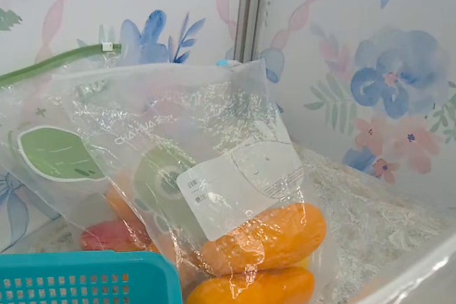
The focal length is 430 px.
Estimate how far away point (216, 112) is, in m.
0.483
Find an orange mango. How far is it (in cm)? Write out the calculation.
Pixel: (278, 239)
Endpoints: (257, 215), (269, 269)
Size in pixels = √((269 - 257)² + (269 - 215)²) = 55 px
True size ≈ 5.5 cm
Distance from the camera = focal length × true size / size in pixels = 430 × 5.5 / 55 = 43.0 cm
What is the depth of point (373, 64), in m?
0.726
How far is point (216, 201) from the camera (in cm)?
44.5
